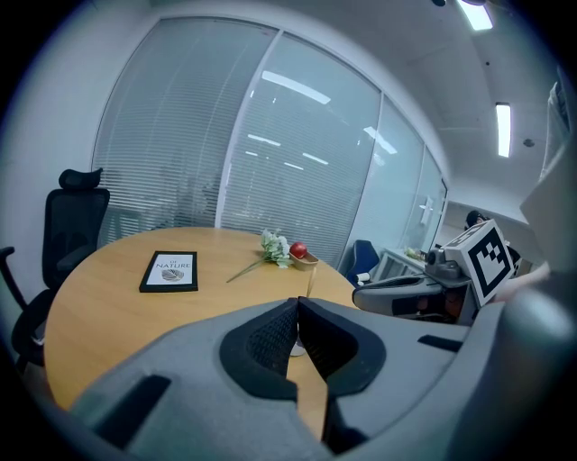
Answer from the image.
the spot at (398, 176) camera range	118.8cm
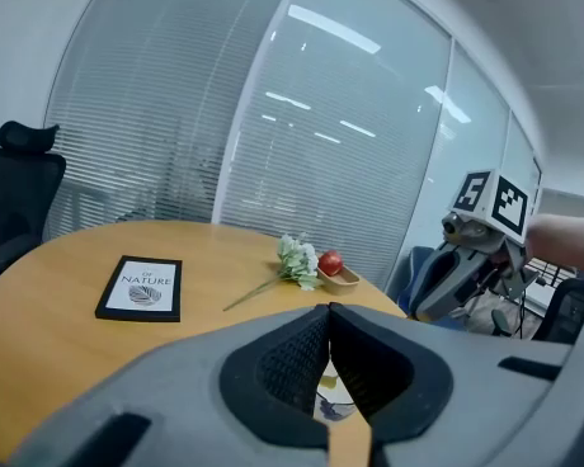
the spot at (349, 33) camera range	61.7cm
